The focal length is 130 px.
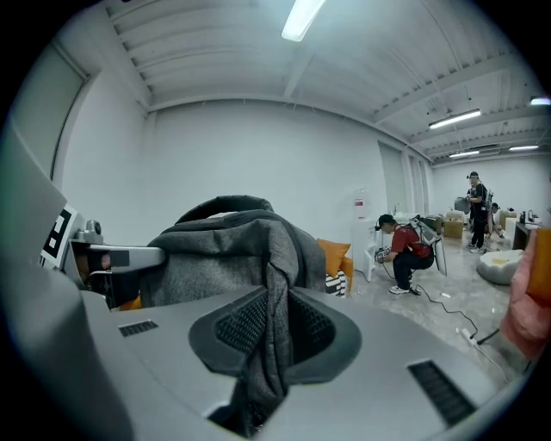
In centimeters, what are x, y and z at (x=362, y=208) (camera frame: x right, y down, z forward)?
(147.7, -22.3, 198.9)

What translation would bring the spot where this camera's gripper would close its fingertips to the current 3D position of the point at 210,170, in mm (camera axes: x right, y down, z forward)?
(-889, -749, 1503)

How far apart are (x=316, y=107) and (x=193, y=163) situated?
7.359 feet

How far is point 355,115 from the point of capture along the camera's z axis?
6.594 ft

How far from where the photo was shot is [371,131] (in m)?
2.451

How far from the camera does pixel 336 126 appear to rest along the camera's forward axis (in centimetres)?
213.9

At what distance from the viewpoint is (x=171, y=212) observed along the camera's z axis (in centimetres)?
148.7

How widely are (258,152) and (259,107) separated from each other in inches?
34.09

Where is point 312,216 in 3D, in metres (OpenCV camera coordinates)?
(0.568, -0.084, 2.026)

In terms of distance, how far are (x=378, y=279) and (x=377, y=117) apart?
3360 millimetres

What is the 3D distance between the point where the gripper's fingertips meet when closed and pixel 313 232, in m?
2.035

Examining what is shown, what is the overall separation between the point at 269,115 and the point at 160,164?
6.003 feet

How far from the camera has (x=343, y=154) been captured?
2.180m

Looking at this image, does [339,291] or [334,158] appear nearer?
[339,291]

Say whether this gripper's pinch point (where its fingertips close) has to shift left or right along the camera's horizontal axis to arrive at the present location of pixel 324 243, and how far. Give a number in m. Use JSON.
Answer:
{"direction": "right", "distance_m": 0.669}

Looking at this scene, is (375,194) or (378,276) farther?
(375,194)

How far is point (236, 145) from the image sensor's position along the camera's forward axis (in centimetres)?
168.4

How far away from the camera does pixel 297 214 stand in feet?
6.425

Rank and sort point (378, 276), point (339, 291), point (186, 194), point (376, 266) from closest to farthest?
point (339, 291) < point (186, 194) < point (378, 276) < point (376, 266)

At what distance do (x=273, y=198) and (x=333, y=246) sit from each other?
3.415 feet

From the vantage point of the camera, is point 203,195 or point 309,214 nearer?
point 203,195

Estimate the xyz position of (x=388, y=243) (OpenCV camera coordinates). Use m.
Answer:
(2.648, 0.503, 2.505)

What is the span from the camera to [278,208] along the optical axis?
1.878 m

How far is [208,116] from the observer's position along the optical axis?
5.054 ft

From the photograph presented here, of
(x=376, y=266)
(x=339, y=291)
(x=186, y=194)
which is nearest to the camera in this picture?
(x=339, y=291)

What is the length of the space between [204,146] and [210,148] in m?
0.094

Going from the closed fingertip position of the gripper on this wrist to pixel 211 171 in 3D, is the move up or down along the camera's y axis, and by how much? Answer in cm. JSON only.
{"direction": "up", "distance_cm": 73.7}
